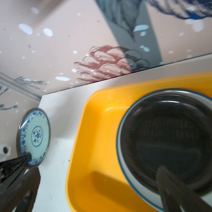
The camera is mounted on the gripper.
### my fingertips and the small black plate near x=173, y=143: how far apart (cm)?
16.4

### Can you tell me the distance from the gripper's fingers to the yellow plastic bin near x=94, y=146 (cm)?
23.3

